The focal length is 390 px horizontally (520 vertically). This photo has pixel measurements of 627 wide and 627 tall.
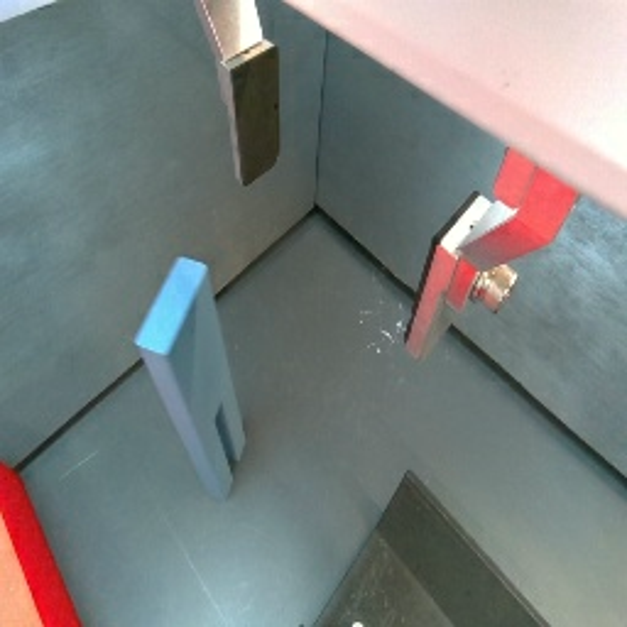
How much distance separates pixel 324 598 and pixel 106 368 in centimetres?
21.4

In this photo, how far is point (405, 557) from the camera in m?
0.252

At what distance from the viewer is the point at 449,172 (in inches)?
13.38

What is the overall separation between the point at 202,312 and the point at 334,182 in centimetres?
25.4

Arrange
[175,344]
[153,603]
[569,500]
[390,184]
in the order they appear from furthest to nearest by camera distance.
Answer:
[390,184] > [569,500] > [153,603] > [175,344]

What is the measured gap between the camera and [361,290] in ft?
1.211

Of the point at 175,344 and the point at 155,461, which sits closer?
the point at 175,344

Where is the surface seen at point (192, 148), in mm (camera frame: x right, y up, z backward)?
(-102, 113, -342)

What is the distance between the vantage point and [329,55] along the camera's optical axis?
0.406 metres

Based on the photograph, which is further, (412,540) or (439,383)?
(439,383)

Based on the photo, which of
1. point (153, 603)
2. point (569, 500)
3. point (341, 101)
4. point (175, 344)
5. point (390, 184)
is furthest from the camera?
point (341, 101)

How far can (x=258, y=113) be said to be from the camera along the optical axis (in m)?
0.120

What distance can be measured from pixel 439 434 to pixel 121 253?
0.281 metres

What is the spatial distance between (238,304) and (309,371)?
86 mm

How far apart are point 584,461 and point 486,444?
0.239ft

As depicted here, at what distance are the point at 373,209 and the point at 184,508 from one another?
26.1 centimetres

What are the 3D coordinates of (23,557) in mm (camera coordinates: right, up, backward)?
(-165, -106, -222)

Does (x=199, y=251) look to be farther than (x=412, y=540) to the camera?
Yes

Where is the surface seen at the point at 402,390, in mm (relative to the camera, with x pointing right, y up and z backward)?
(81, -47, -320)

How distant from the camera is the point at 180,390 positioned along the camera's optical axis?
181 millimetres

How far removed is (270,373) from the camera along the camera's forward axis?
32.8cm

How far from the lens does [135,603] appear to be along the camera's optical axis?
248mm

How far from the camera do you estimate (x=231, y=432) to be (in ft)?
0.869
